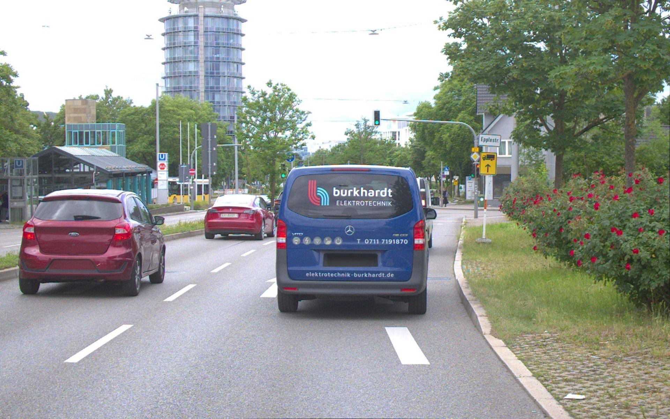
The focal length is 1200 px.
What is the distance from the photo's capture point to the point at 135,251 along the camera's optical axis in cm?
1635

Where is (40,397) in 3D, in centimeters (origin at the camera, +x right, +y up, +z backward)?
(-217, -141, -885)

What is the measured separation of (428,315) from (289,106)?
51.1 meters

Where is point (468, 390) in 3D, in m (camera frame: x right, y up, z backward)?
(1.06, -1.44, -9.36)

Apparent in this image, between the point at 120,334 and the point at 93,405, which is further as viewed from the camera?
the point at 120,334

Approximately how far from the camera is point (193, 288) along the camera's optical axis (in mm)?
18876

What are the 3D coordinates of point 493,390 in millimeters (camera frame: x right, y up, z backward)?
(1258, -1442, -9366)

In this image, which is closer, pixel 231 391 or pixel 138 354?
pixel 231 391

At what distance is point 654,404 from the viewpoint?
8571mm

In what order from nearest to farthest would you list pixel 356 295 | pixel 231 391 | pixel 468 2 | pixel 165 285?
1. pixel 231 391
2. pixel 356 295
3. pixel 165 285
4. pixel 468 2

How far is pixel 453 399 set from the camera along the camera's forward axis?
897 cm

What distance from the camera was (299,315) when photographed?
14.7m

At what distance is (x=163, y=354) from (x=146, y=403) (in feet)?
8.28

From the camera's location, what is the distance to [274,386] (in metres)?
9.54

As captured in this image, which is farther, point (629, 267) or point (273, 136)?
point (273, 136)

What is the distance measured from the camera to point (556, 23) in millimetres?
27900

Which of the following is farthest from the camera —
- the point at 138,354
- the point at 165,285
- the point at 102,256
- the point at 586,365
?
the point at 165,285

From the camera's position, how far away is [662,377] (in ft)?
32.0

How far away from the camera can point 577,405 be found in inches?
336

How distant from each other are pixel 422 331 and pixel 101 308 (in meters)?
4.55

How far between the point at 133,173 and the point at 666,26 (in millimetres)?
66925

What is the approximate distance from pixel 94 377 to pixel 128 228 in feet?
21.7

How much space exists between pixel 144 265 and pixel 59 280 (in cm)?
138
